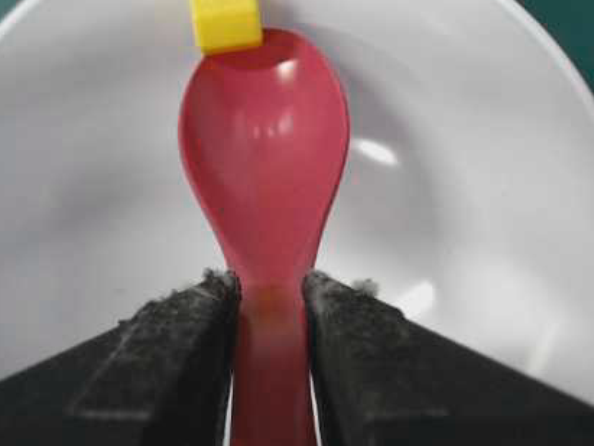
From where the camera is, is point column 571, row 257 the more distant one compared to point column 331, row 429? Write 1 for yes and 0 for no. 1
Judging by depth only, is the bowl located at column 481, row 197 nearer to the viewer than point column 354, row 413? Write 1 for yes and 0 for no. 0
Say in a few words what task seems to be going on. Moving a yellow block with a spoon.
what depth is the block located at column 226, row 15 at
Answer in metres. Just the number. 0.212
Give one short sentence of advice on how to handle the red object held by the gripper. Grip the spoon firmly by its handle and keep it level so nothing slides off.
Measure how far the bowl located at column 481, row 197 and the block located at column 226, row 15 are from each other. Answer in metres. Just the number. 0.075
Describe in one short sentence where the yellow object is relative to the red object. The yellow block is at the tip of the red spoon.
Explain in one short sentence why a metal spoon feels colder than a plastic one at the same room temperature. Metal conducts heat away from your hand faster than plastic does.
